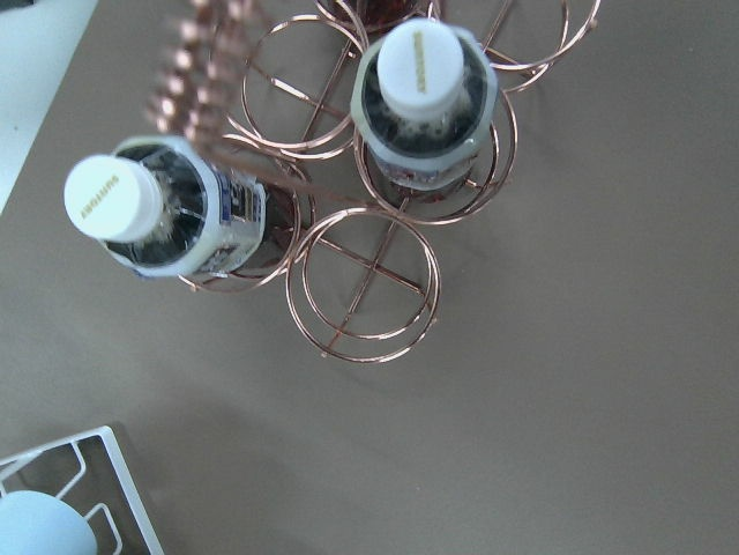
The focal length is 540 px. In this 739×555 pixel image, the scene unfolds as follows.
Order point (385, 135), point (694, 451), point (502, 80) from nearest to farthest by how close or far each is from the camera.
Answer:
point (385, 135) → point (502, 80) → point (694, 451)

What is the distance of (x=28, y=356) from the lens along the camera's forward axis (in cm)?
43.3

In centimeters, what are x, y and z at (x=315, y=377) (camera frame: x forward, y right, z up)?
(42.4, -4.3, -7.6)

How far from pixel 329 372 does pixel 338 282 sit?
72mm

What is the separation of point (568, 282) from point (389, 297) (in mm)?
135

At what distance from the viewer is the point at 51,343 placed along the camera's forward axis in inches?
16.96

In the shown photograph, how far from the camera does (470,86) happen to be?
0.699 feet

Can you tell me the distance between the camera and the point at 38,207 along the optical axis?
416 millimetres

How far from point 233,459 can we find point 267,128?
10.35 inches

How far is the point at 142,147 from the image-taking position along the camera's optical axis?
22.6 centimetres

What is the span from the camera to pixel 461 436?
0.424m

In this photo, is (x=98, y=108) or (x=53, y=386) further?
(x=53, y=386)

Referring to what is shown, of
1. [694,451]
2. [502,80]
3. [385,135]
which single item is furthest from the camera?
[694,451]

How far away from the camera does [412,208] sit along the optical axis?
1.320 feet

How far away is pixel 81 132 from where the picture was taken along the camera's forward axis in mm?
407

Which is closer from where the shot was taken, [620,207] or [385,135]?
[385,135]

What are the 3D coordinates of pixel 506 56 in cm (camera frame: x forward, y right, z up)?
(38.4, 9.8, 16.1)

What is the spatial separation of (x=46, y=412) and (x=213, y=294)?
0.174 meters

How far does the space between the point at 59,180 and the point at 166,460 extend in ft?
0.778

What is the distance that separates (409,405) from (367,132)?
10.01 inches

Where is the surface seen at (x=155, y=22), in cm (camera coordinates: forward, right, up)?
(39.4, -15.8, 18.9)

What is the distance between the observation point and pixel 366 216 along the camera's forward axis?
0.405 metres

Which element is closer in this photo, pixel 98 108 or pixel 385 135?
pixel 385 135
